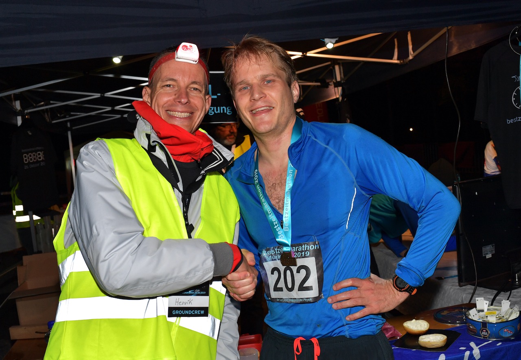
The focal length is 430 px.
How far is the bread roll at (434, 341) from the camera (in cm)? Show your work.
Edges: (418, 340), (446, 340)
True size ≈ 15.5 cm
Size in the image = 446 - 418 = 28 px
Distance from the camera = focal length × true size / size in the image = 430 × 15.5 / 28 = 238.0 cm
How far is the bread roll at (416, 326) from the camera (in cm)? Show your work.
Edges: (403, 325), (429, 327)
True size ≈ 15.4 cm
Size in the image = √((429 - 403)² + (327 - 325)²) = 26 px
Distance from the camera = focal length × true size / size in the image = 430 × 15.4 / 26 = 254.7 cm
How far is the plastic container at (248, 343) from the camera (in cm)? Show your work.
Edges: (238, 344), (261, 344)
True size ≈ 14.5 cm
Size in the image = 261 - 238 = 23 px
Distance from the camera = focal length × true size / size in the image = 430 × 14.5 / 23 = 271.1 cm
